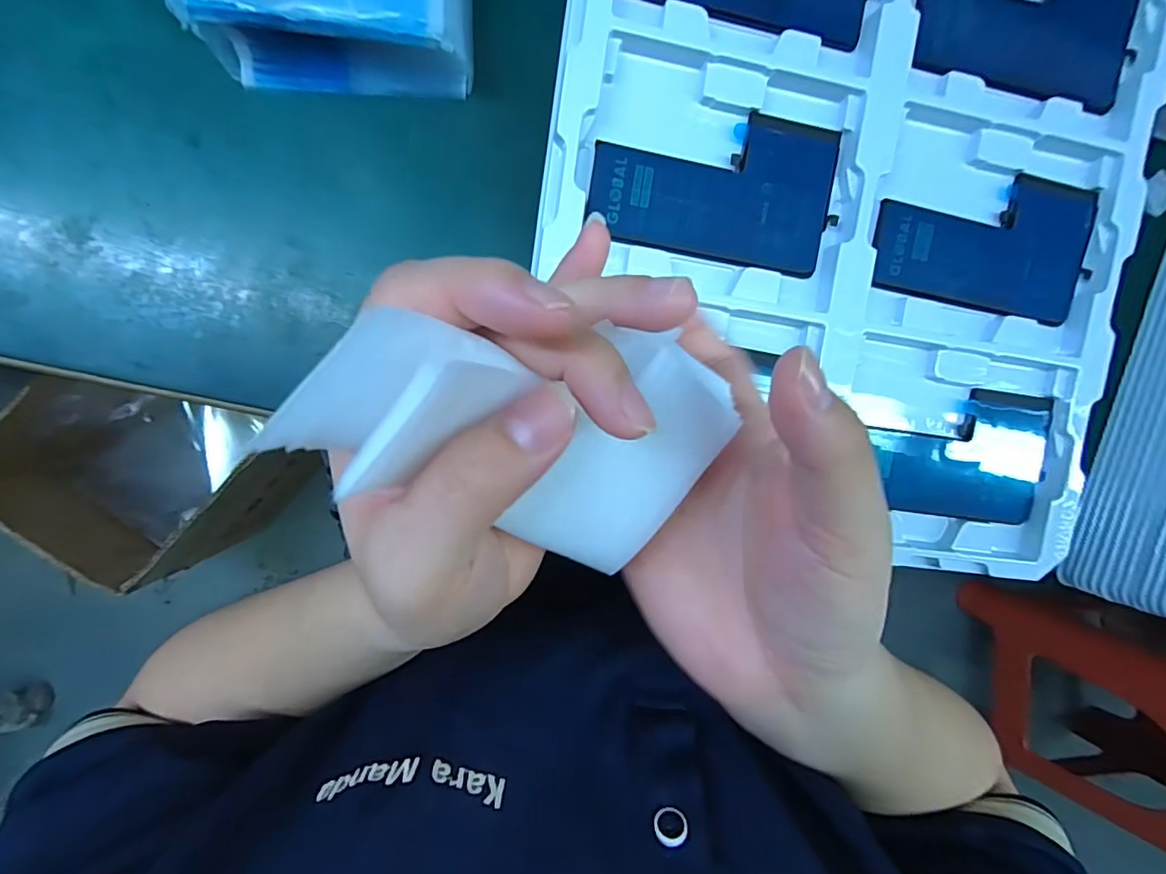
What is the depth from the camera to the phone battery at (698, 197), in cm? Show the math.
Edge pixels: (594, 159), (829, 205)
Real size across the view ≈ 10.6 cm
Size in pixels = sqrt((829 - 594)^2 + (205 - 159)^2) = 239 px
Focal length ≈ 530 px
Depth = focal length * real size / size in pixels = 530 * 10.6 / 239 = 23.5 cm
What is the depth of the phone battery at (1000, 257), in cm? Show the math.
Edge pixels: (878, 214), (1084, 257)
Real size across the view ≈ 10.1 cm
Size in pixels = sqrt((1084 - 878)^2 + (257 - 214)^2) = 210 px
Depth = focal length * real size / size in pixels = 530 * 10.1 / 210 = 25.5 cm
